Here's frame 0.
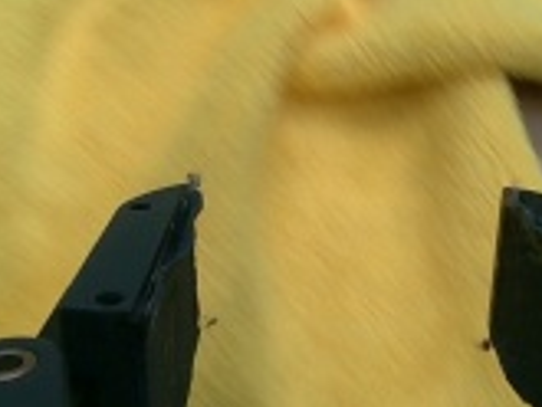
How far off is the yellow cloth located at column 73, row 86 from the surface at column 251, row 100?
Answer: 4.9cm.
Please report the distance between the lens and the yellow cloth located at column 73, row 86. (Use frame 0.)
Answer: 19.9cm.
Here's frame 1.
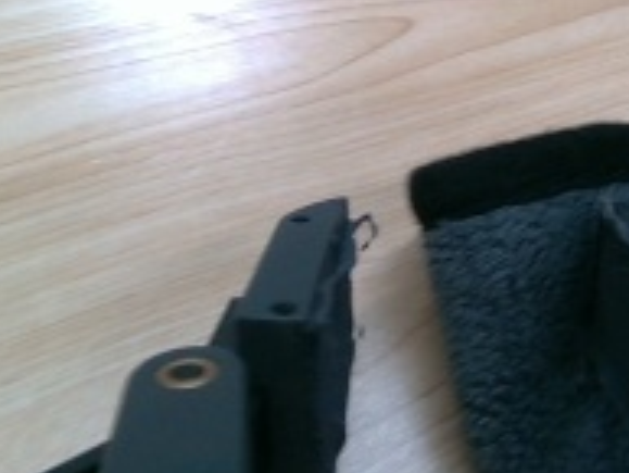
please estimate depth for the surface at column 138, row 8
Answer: 16.0cm.
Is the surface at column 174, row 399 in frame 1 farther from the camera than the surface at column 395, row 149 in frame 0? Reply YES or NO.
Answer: NO.
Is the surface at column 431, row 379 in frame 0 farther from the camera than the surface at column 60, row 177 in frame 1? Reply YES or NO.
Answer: YES.
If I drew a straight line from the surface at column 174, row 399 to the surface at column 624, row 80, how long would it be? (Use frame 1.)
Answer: 13.3cm.
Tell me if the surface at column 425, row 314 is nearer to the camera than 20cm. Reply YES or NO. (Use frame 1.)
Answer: YES.
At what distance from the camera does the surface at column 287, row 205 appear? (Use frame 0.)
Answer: 18.8cm.
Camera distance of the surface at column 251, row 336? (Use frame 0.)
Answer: 16.3cm.
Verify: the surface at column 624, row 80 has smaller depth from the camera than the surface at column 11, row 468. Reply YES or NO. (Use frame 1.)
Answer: NO.
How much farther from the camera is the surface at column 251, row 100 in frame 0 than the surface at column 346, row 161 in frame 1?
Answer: 6.3cm.
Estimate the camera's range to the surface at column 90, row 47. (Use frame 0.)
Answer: 20.9cm.
